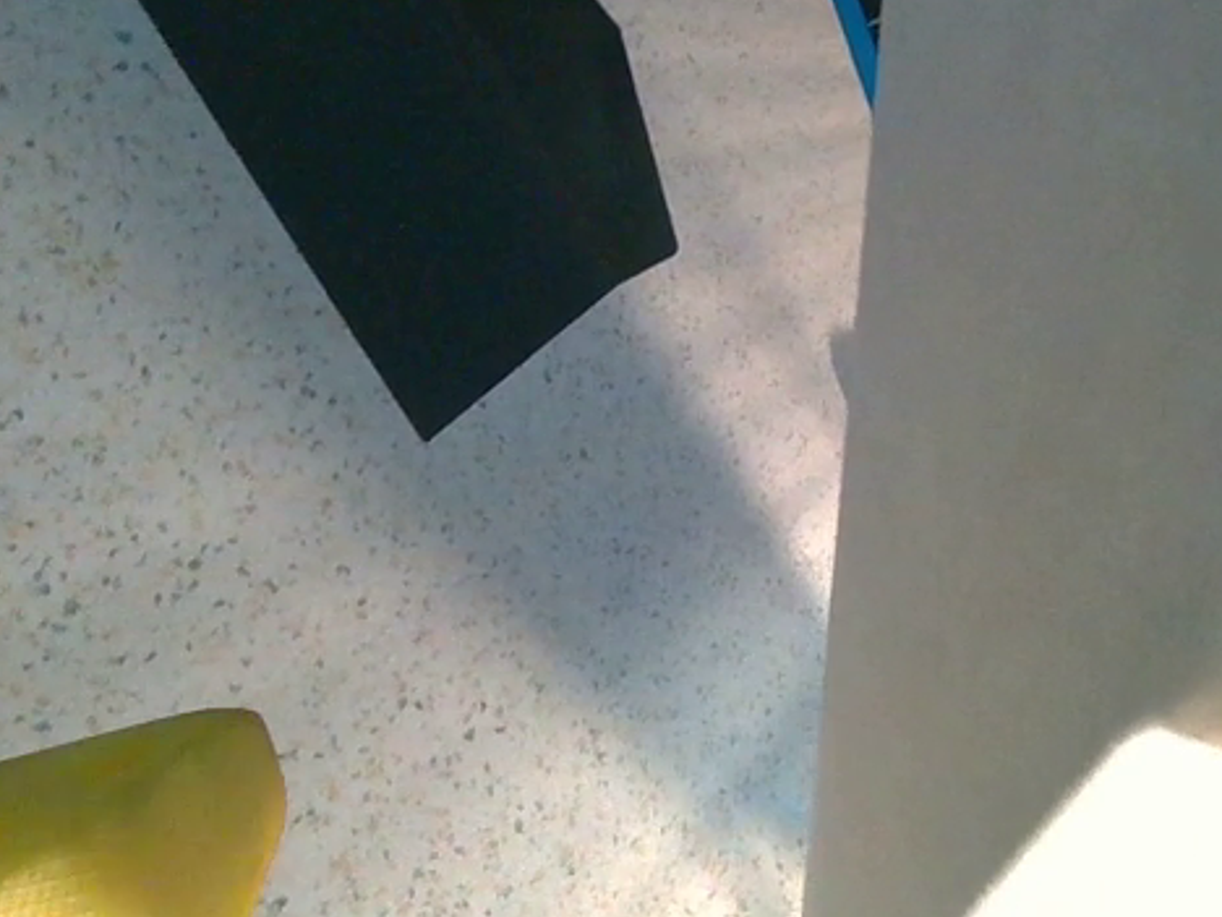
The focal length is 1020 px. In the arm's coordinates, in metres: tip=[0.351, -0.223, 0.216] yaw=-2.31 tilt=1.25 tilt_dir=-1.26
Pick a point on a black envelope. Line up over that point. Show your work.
Black envelope: at (413, 74)
Where the gripper would land: left of the image
Offset right in the image ≈ 0.058 m
Offset up in the image ≈ 0.252 m
Image right, in the arm's axes = (cos(yaw), sin(yaw)) = (cos(-2.31), sin(-2.31)) = (-0.674, -0.739)
Image up, in the arm's axes = (-sin(yaw), cos(yaw)) = (0.739, -0.674)
Move = offset right × image right + offset up × image up = 0.058 × (-0.674, -0.739) + 0.252 × (0.739, -0.674) = (0.147, -0.213) m
New position = tip + move = (0.351, -0.223) + (0.147, -0.213) = (0.498, -0.436) m
Length of the move = √(0.147² + (-0.213)²) = 0.259 m
Lined up already (within 0.02 m)? 0.259 ≥ 0.02, so no
